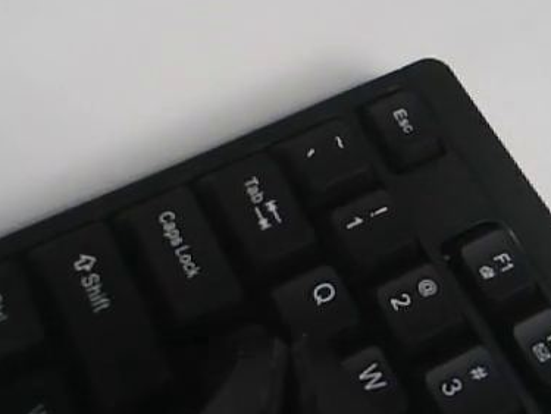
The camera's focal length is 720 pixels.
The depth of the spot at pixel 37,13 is 19.3 centimetres.
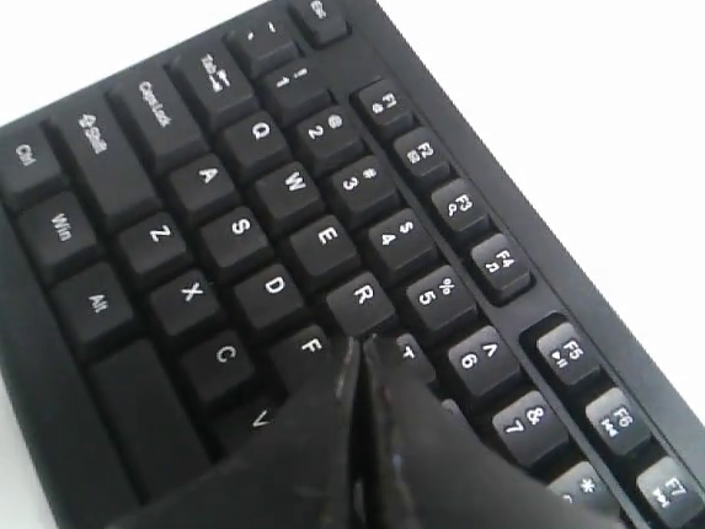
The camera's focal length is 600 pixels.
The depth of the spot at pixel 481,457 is 7.4 centimetres.
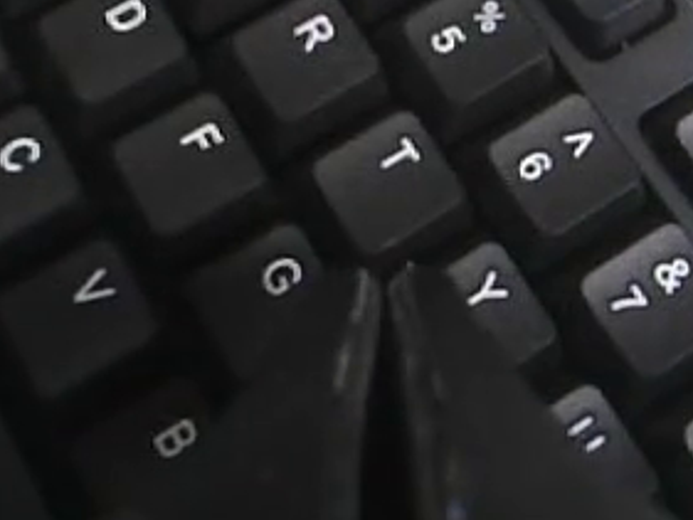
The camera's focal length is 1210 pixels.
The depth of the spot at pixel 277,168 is 14.5 centimetres.
